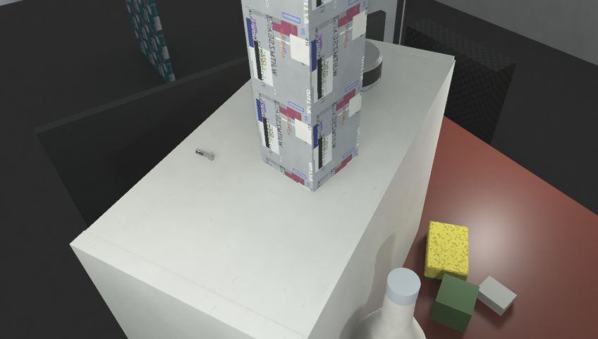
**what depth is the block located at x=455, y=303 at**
66.9 centimetres

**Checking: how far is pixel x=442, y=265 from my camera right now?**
74.0 centimetres

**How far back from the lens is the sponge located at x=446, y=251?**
75.9 centimetres

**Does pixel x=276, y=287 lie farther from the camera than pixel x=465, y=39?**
no

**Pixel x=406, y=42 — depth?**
218.7 centimetres

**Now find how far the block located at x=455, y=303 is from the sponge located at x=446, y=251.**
10.9 centimetres

